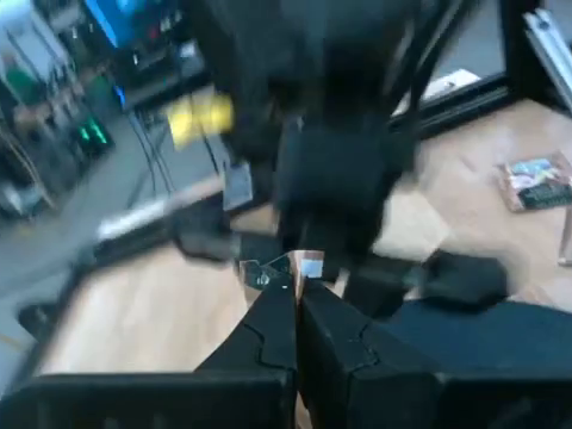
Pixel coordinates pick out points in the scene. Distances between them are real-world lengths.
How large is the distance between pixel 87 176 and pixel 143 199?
1.625 metres

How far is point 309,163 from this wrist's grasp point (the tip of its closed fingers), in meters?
0.079

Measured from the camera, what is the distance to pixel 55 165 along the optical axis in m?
4.209

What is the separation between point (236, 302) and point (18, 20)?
205.49 inches

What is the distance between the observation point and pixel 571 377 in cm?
3.7

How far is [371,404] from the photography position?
5.3cm

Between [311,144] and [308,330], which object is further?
[311,144]

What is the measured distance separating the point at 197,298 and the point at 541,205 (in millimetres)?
369

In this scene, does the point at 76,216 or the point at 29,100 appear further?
the point at 29,100

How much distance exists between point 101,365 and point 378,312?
37.9cm

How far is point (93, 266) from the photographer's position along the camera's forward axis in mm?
616

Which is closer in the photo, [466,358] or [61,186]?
[466,358]

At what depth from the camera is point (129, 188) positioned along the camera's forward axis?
3.442 metres

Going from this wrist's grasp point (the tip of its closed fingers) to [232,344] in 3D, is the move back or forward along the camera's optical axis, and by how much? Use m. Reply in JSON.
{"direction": "back", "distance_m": 0.044}

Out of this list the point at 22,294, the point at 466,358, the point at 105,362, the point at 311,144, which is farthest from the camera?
the point at 22,294

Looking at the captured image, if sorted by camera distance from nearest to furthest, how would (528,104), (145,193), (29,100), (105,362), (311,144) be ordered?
1. (311,144)
2. (105,362)
3. (528,104)
4. (145,193)
5. (29,100)

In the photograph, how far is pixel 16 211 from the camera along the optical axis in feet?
13.285

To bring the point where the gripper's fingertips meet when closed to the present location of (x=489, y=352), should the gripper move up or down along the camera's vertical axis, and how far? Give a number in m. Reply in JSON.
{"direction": "down", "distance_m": 0.076}

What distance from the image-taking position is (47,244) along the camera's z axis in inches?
125.32

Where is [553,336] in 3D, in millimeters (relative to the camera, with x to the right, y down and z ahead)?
(179, 82, 273)

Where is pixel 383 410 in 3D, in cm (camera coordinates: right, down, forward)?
(1.2, 2.5, 4.9)

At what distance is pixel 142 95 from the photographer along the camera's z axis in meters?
1.009

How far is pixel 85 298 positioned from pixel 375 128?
54.7 centimetres

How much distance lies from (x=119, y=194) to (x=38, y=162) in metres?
1.480

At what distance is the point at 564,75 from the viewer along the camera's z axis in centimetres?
45.3

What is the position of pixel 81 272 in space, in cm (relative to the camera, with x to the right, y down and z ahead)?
(-34.1, 9.6, 61.3)

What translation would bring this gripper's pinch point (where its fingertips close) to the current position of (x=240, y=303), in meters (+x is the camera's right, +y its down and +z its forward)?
(-0.052, 0.078, 0.315)
